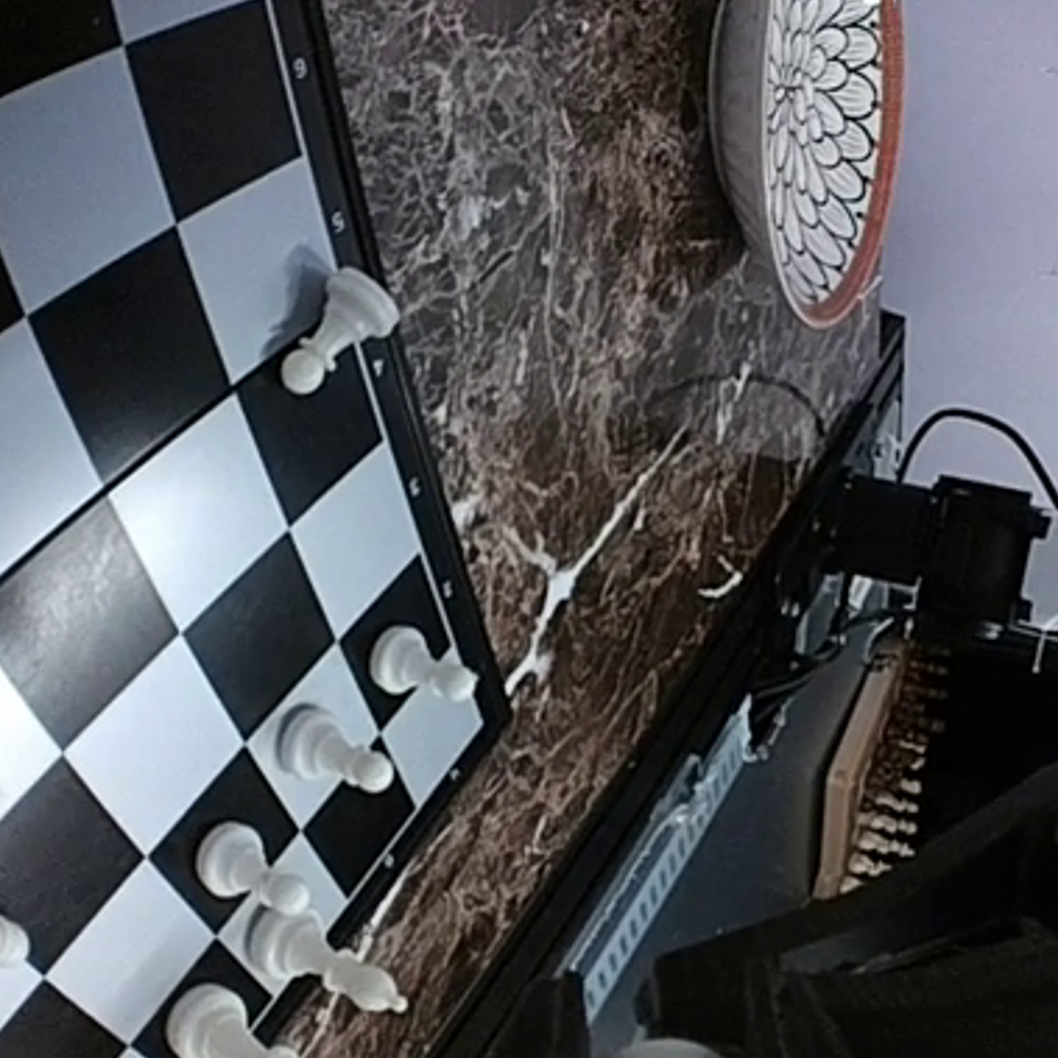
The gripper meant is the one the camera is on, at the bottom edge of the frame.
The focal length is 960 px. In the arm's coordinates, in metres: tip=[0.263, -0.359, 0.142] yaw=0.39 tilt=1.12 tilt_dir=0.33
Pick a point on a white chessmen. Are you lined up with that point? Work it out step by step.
White chessmen: at (355, 314)
Spot straight below the gripper: (63, 713)
Error right in the picture ≈ 0.075 m
Error up in the picture ≈ 0.047 m
Picture right, in the arm's axes = (cos(yaw), sin(yaw)) = (cos(0.39), sin(0.39)) = (0.925, 0.380)
Picture up, in the arm's axes = (-sin(yaw), cos(yaw)) = (-0.380, 0.925)
Move = error right * picture right + error up * picture up = 0.075 * (0.925, 0.380) + 0.047 * (-0.380, 0.925) = (0.052, 0.072) m
Target = tip + move = (0.263, -0.359) + (0.052, 0.072) = (0.315, -0.287) m
Length of the move = sqrt(0.052^2 + 0.072^2) = 0.089 m
Lined up (within 0.02 m)? 0.089 >= 0.02, so no
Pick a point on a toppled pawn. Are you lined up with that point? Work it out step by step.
Toppled pawn: at (288, 947)
Spot straight below the gripper: (63, 713)
Error right in the picture ≈ 0.021 m
Error up in the picture ≈ -0.077 m
Picture right, in the arm's axes = (cos(yaw), sin(yaw)) = (cos(0.39), sin(0.39)) = (0.925, 0.380)
Picture up, in the arm's axes = (-sin(yaw), cos(yaw)) = (-0.380, 0.925)
Move = error right * picture right + error up * picture up = 0.021 * (0.925, 0.380) + (-0.077) * (-0.380, 0.925) = (0.049, -0.063) m
Target = tip + move = (0.263, -0.359) + (0.049, -0.063) = (0.312, -0.422) m
Length of the move = sqrt(0.049^2 + (-0.063)^2) = 0.080 m
Lined up (within 0.02 m)? 0.080 >= 0.02, so no
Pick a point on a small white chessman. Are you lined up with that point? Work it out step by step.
Small white chessman: at (406, 668)
Spot straight below the gripper: (63, 713)
Error right in the picture ≈ 0.076 m
Error up in the picture ≈ -0.036 m, ignoring height (the point only appears above the landing spot because of the viewpoint)
Picture right, in the arm's axes = (cos(yaw), sin(yaw)) = (cos(0.39), sin(0.39)) = (0.925, 0.380)
Picture up, in the arm's axes = (-sin(yaw), cos(yaw)) = (-0.380, 0.925)
Move = error right * picture right + error up * picture up = 0.076 * (0.925, 0.380) + (-0.036) * (-0.380, 0.925) = (0.084, -0.004) m
Target = tip + move = (0.263, -0.359) + (0.084, -0.004) = (0.347, -0.363) m
Length of the move = sqrt(0.084^2 + (-0.004)^2) = 0.084 m
Lined up (within 0.02 m)? 0.084 >= 0.02, so no
